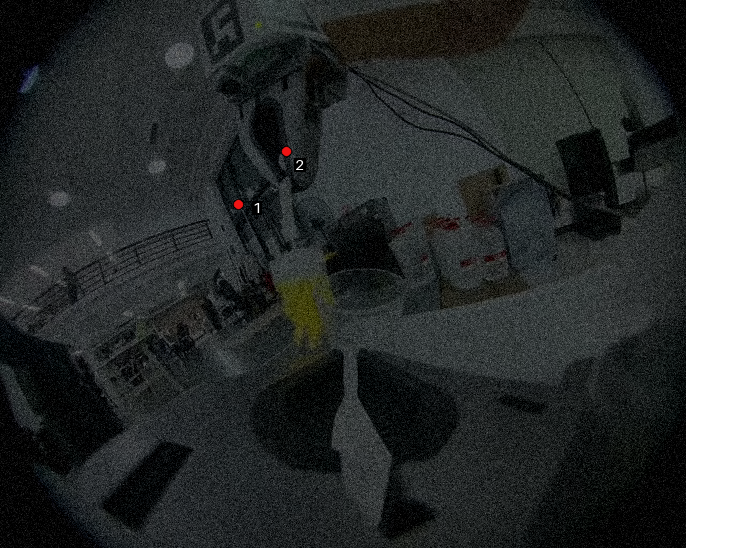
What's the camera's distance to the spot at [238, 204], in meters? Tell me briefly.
3.86 metres, roughly.

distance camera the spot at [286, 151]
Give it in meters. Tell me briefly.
Looks like 0.12 metres.

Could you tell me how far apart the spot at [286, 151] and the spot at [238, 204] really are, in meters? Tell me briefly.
About 5.10 metres, straight-line.

